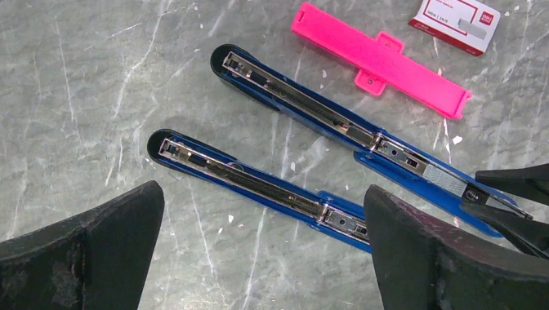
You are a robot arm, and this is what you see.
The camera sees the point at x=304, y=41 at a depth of 0.30 m.
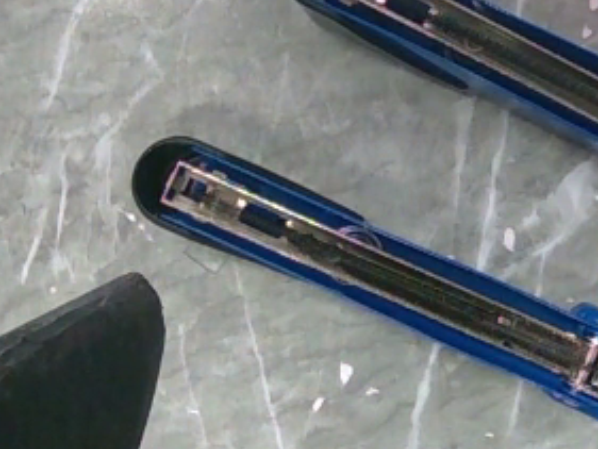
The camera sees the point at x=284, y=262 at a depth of 0.28 m.
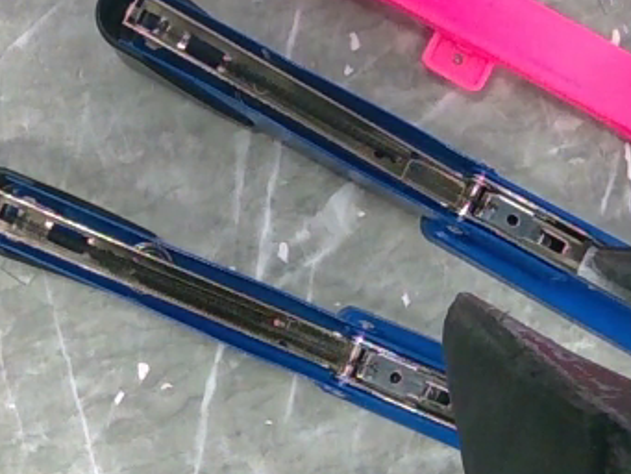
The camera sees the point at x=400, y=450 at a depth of 0.30 m.
